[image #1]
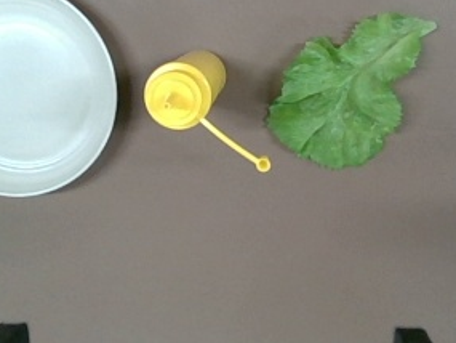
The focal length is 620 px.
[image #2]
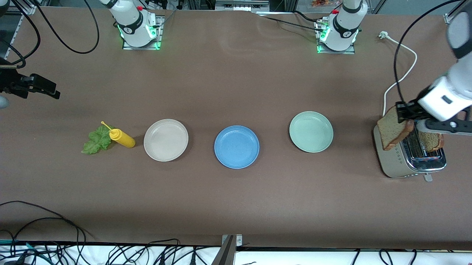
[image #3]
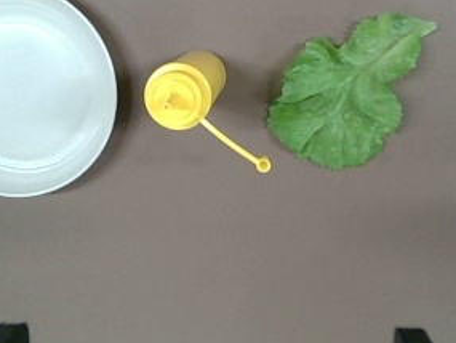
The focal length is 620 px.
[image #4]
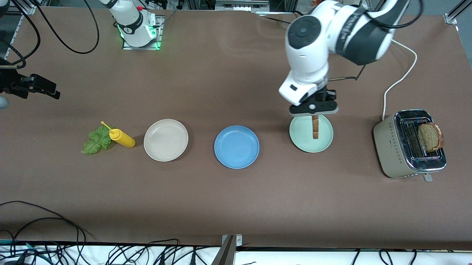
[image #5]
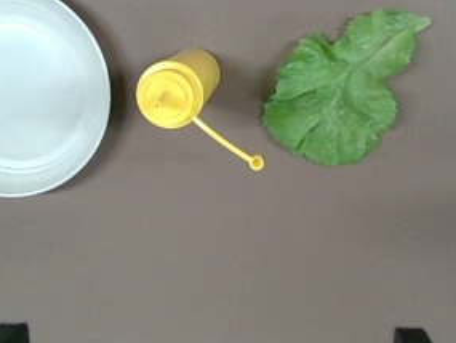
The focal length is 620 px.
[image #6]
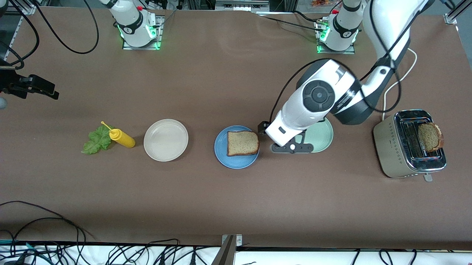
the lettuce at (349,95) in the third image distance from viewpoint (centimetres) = 57
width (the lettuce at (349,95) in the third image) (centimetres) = 10
